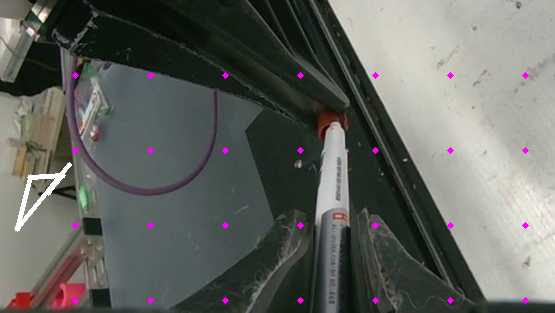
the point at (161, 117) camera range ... 72.6 centimeters.
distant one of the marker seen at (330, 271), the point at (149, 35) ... The point at (149, 35).
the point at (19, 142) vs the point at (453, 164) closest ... The point at (453, 164).
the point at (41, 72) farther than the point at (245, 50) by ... 129.2 centimeters.
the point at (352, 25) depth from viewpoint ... 45.5 centimeters.
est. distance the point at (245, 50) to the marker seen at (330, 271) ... 12.3 centimeters.
